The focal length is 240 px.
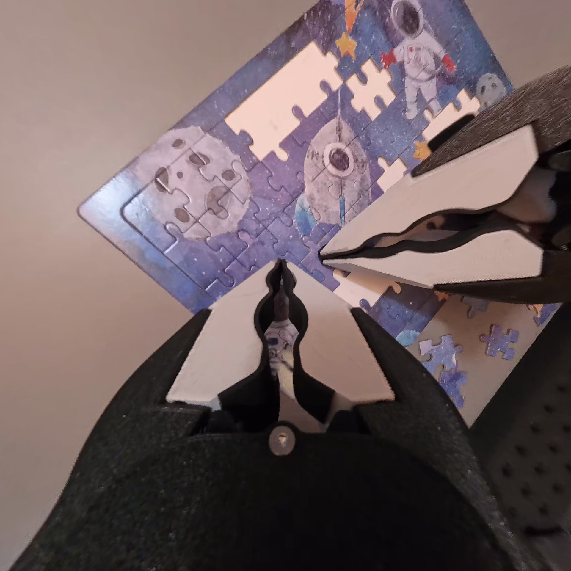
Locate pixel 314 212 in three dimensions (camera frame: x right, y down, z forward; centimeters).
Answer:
(1.9, -4.9, 16.1)

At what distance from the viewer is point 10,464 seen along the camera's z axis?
0.409ft

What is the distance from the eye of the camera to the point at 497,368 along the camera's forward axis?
0.210m

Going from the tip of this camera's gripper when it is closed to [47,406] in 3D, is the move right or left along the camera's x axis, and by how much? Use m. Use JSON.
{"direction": "left", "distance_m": 0.127}

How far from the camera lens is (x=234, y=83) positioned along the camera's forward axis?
144mm

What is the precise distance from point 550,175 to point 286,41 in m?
0.161

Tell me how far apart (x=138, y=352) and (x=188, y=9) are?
0.197 meters

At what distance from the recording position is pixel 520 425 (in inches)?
7.67

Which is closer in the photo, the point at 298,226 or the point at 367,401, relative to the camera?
the point at 367,401

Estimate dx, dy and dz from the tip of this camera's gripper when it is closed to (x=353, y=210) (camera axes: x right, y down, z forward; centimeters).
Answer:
(4.8, -3.8, 1.5)

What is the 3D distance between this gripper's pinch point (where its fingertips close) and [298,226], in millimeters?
27

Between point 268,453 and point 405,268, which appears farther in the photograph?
point 405,268

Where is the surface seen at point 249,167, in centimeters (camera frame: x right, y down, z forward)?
(-2.2, -7.3, 14.9)

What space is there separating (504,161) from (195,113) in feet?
0.507

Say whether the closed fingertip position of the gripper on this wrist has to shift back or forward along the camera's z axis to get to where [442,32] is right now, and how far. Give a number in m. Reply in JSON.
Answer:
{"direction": "forward", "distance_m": 0.025}

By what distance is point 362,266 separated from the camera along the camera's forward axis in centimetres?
13.7

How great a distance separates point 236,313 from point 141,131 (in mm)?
120

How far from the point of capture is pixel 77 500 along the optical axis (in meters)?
0.046

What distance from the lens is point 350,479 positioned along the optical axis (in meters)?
0.046

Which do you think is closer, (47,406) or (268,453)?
(268,453)

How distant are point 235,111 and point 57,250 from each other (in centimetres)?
12.6

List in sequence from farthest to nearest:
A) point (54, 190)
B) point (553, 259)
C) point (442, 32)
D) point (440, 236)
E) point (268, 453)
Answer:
point (442, 32), point (440, 236), point (54, 190), point (553, 259), point (268, 453)

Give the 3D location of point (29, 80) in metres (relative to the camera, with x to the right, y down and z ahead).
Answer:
(-0.127, -0.102, 0.119)

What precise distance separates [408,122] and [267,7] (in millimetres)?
116

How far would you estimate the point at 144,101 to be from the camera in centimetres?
13.2

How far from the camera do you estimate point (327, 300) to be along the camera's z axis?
10.0 centimetres

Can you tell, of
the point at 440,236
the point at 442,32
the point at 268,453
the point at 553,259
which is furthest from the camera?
the point at 442,32
